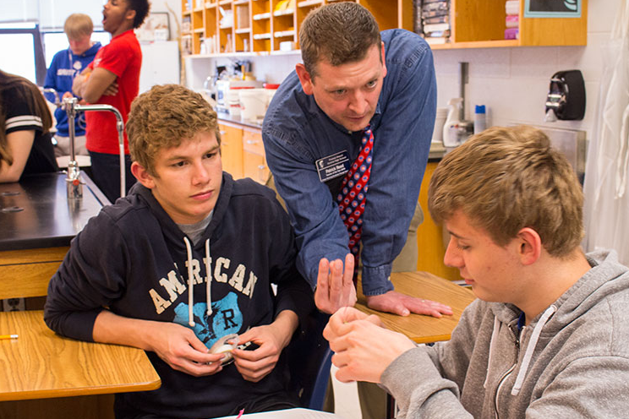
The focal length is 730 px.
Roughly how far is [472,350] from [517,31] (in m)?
2.28

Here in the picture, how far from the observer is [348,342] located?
1122mm

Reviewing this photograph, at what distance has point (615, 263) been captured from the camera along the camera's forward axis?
1030 millimetres

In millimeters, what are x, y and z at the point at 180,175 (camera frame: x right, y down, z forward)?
(-294, -75, 1605)

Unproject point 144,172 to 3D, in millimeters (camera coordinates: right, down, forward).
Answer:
(-387, -83, 1662)

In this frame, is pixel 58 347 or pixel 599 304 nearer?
pixel 599 304

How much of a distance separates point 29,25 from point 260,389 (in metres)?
8.02

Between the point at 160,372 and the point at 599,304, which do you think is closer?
the point at 599,304

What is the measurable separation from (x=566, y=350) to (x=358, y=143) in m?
1.00

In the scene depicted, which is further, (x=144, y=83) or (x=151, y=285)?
(x=144, y=83)

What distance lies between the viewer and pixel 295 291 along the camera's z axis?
1790mm

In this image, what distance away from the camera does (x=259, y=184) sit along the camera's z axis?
5.93 feet

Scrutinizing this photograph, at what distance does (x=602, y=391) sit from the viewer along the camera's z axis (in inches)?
34.2

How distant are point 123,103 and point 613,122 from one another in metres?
2.50

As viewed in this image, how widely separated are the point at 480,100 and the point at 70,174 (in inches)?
88.8

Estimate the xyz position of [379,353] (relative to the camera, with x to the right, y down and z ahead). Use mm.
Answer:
(96, 214, 1082)

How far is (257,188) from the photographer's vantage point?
5.81 ft

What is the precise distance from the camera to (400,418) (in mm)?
1010

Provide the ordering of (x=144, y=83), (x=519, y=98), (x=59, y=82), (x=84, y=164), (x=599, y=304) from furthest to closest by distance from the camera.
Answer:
(x=144, y=83), (x=59, y=82), (x=84, y=164), (x=519, y=98), (x=599, y=304)

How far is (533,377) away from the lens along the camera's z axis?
1026 millimetres

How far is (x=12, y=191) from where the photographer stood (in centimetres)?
272

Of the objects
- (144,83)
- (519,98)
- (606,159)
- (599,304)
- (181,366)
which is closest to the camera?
(599,304)

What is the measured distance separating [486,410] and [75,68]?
4861mm
